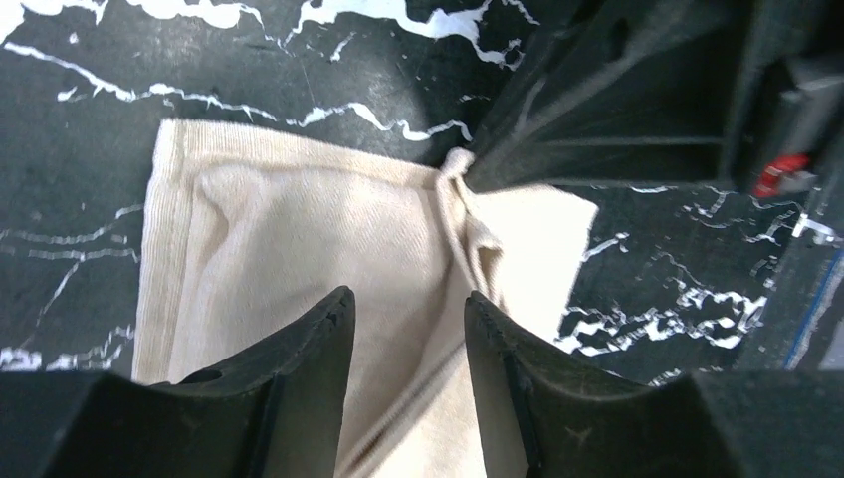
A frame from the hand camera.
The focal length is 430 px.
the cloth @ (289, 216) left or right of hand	Left
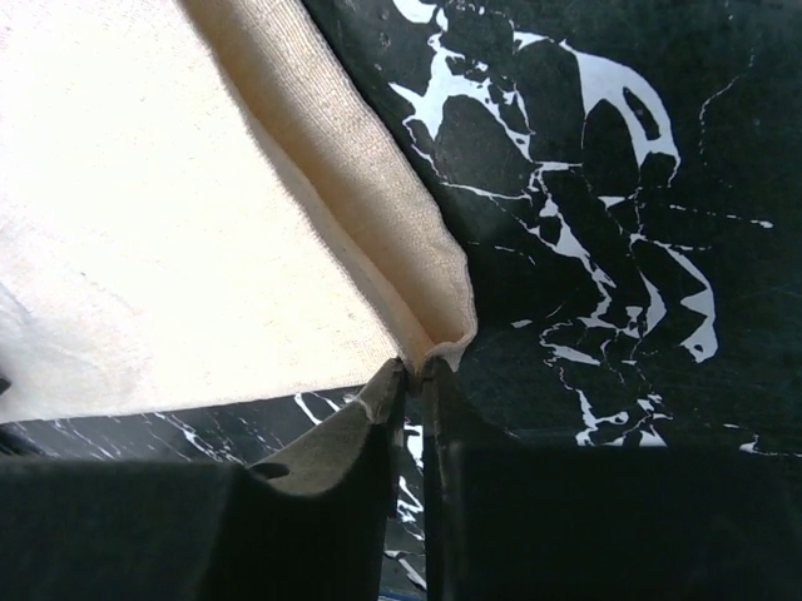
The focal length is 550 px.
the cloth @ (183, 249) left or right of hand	Left
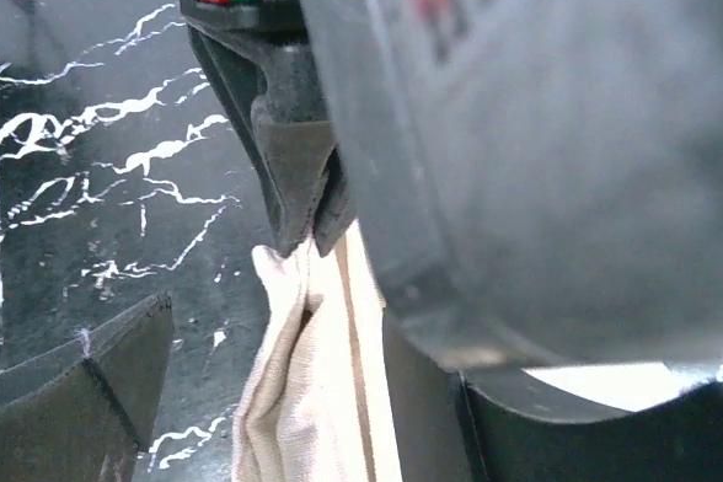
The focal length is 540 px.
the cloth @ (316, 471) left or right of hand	Right
